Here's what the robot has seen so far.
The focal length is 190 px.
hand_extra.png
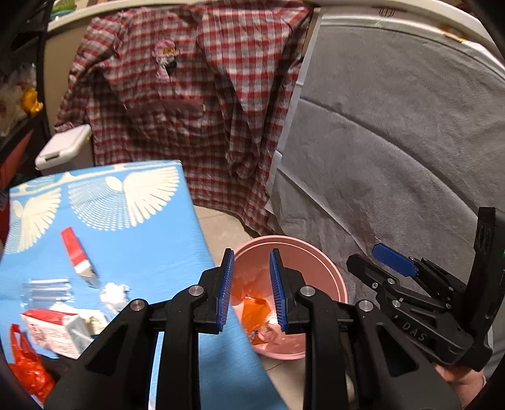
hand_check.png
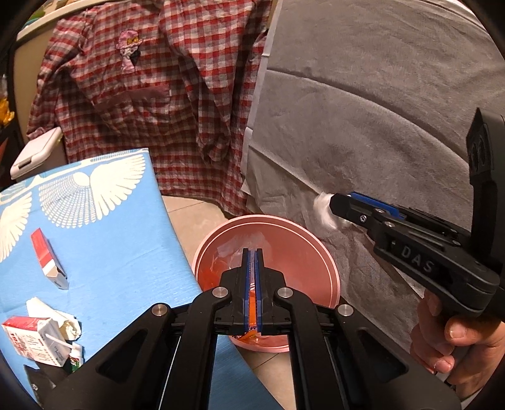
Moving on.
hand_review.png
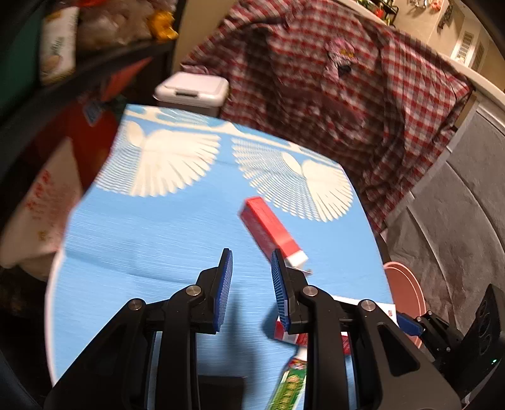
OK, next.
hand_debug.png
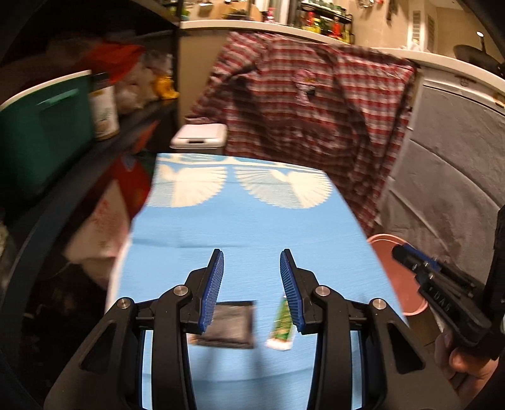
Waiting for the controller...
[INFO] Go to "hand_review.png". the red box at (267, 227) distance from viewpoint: 0.230m
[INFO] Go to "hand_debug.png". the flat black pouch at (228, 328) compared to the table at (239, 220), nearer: The flat black pouch
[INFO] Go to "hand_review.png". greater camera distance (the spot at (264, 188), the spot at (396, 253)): The spot at (396, 253)
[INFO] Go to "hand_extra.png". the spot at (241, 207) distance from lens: 0.753m
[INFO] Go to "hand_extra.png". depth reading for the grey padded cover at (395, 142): 0.233m
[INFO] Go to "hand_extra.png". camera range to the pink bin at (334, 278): 0.367m
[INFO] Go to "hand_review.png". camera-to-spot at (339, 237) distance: 0.297m
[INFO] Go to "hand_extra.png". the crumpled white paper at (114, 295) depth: 0.182m
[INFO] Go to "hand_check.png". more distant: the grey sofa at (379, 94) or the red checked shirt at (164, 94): The red checked shirt
